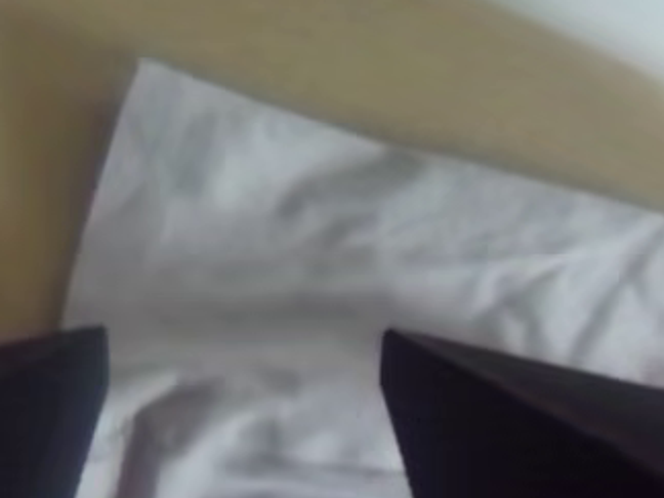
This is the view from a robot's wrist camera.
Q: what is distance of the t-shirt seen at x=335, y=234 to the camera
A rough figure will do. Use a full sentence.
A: Measured from the camera, the t-shirt seen at x=335, y=234 is 0.23 meters away.
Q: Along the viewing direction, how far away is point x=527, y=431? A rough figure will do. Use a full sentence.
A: As far as I can tell, point x=527, y=431 is 0.07 meters from the camera.
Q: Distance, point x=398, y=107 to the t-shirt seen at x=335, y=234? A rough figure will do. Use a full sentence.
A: The direct distance between point x=398, y=107 and the t-shirt seen at x=335, y=234 works out to 0.09 meters.
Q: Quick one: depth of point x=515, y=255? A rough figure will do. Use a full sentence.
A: The depth at point x=515, y=255 is 0.26 meters.
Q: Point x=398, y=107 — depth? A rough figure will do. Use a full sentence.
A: Along the camera's viewing axis, point x=398, y=107 is 0.30 meters out.
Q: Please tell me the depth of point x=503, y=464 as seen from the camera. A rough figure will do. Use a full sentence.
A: The depth of point x=503, y=464 is 0.07 meters.
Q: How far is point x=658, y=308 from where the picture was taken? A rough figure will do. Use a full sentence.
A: The range from the camera to point x=658, y=308 is 0.29 meters.
